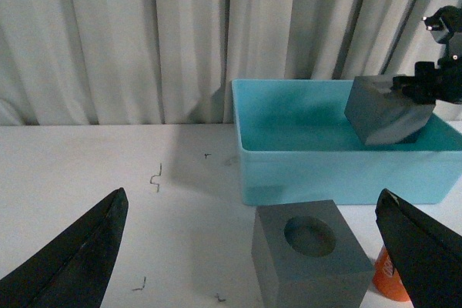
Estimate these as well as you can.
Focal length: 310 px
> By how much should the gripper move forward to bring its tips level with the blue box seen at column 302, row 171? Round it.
24 centimetres
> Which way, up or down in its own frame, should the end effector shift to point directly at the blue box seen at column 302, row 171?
down
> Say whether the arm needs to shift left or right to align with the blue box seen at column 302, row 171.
right
